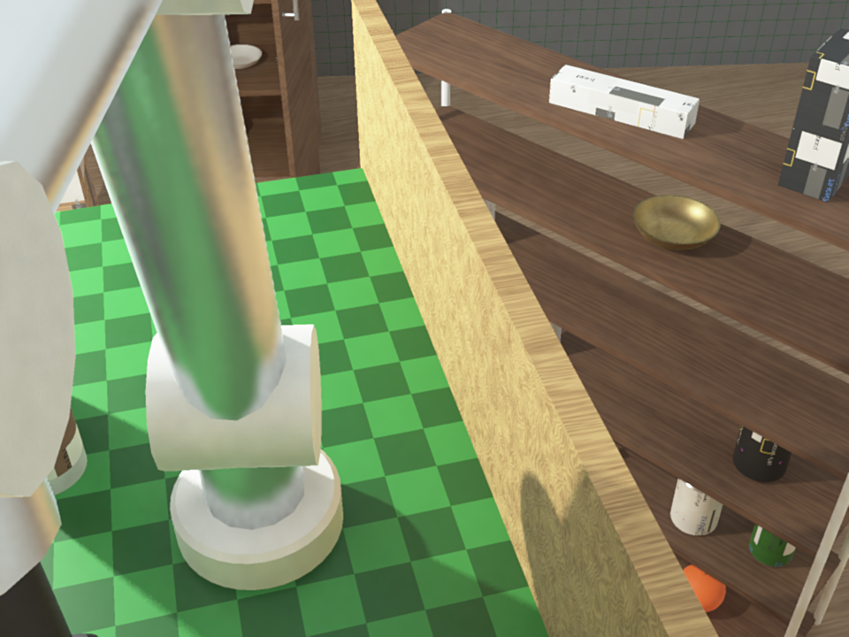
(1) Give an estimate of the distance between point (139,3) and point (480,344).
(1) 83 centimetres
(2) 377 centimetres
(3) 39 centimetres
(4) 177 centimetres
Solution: 3
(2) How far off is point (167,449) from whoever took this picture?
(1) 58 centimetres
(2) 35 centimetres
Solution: 1
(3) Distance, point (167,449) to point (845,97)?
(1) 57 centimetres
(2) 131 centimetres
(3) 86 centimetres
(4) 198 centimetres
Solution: 3
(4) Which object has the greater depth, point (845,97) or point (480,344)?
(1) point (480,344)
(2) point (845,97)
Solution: 2
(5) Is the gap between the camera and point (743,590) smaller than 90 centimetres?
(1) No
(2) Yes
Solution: 1
